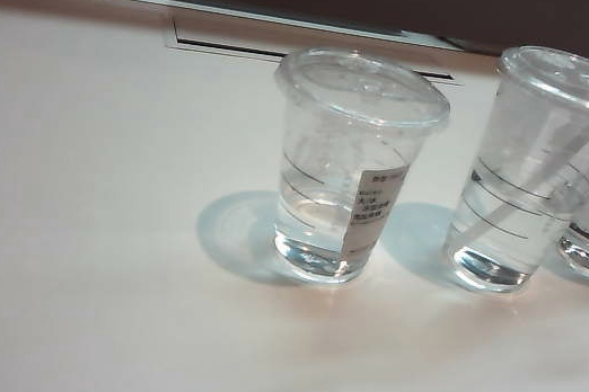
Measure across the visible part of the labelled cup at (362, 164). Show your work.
Actual size ≈ 13.3 cm
Edge pixels: (362, 54), (362, 269)
Size in the image = 269 - 54 = 215 px
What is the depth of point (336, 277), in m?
0.323
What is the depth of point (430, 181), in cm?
47.0
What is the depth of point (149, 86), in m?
0.491
